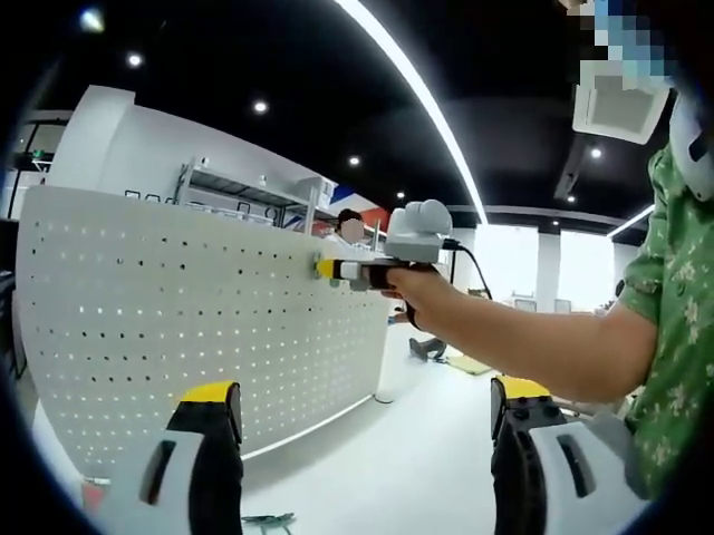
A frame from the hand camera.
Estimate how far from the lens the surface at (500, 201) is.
4.15 meters
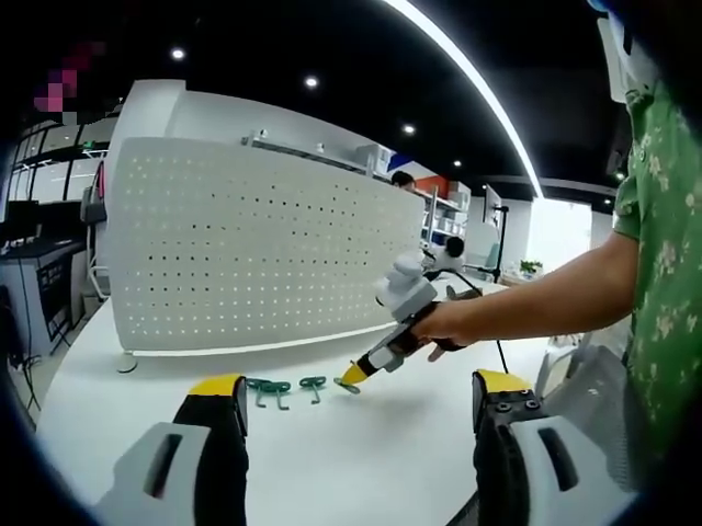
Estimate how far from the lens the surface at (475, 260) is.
3.73 meters
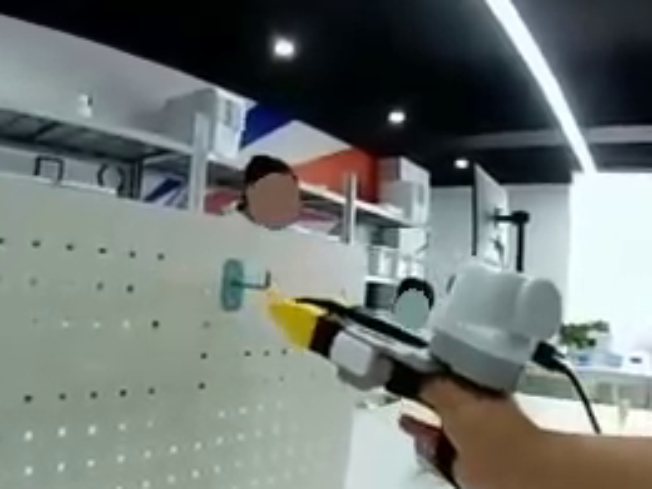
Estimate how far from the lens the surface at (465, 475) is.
0.31 meters
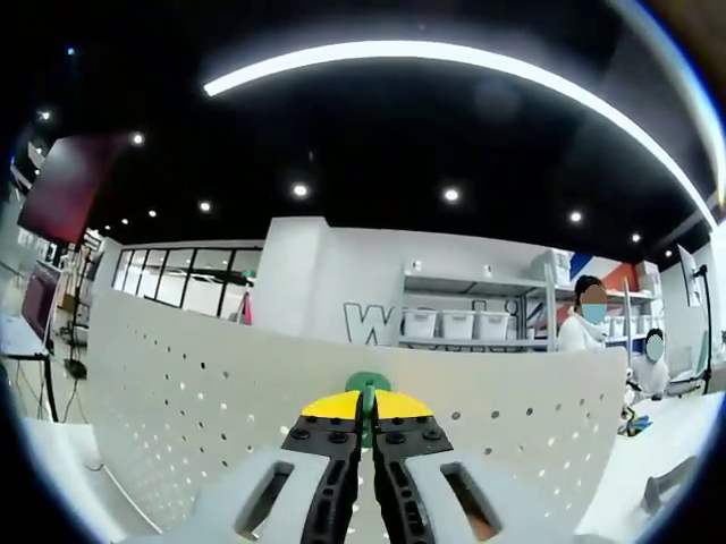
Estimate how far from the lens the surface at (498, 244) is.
2.67 meters
